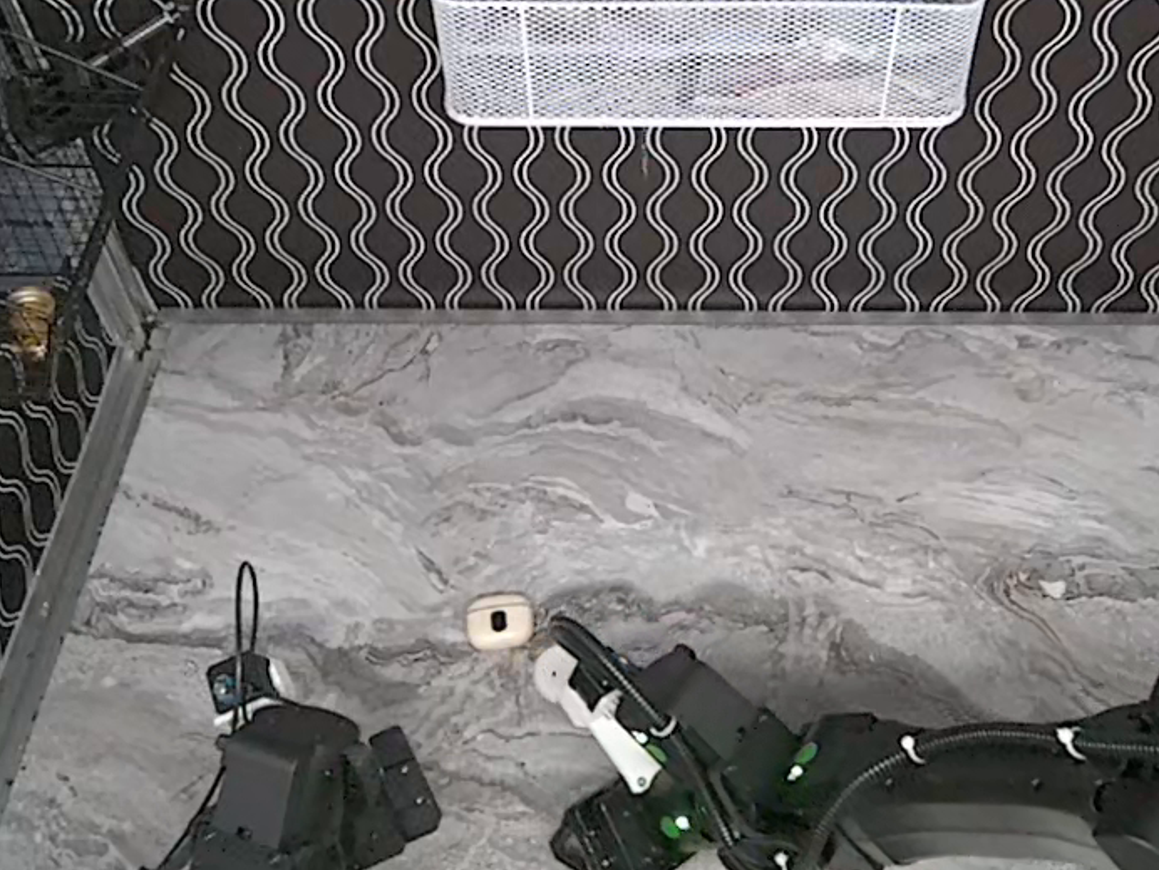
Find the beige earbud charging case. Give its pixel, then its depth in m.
(494, 624), 0.992 m
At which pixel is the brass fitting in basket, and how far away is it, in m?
(32, 305), 0.833 m
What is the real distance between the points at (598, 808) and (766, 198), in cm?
61.1
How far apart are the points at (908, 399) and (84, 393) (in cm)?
78.5
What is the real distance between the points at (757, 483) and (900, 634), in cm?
18.5
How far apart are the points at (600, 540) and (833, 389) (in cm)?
27.3
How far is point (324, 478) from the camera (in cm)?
110.7
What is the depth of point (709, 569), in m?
1.046
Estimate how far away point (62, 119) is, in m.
0.934
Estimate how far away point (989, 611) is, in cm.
102.5
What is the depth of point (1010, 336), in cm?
122.4
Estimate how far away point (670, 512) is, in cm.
108.5
